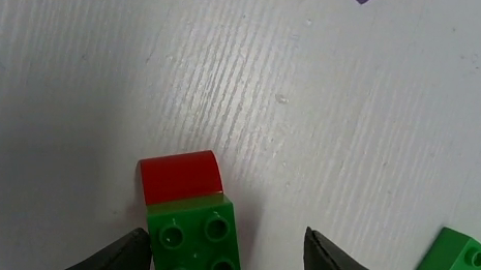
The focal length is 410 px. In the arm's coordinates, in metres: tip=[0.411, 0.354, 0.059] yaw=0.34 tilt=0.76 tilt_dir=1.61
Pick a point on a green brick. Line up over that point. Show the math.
Green brick: at (457, 265)
Spot straight below the gripper: (226, 238)
Error right in the picture ≈ 0.123 m
Error up in the picture ≈ -0.027 m
Picture right, in the arm's axes = (cos(yaw), sin(yaw)) = (cos(0.34), sin(0.34)) = (0.943, 0.333)
Picture up, in the arm's axes = (-sin(yaw), cos(yaw)) = (-0.333, 0.943)
Move = error right · picture right + error up · picture up = 0.123 · (0.943, 0.333) + (-0.027) · (-0.333, 0.943) = (0.125, 0.015) m
New position = tip + move = (0.411, 0.354) + (0.125, 0.015) = (0.536, 0.369) m
Distance to move = √(0.125² + 0.015²) = 0.126 m
Lined up to begin with (within 0.02 m)? 0.126 ≥ 0.02, so no
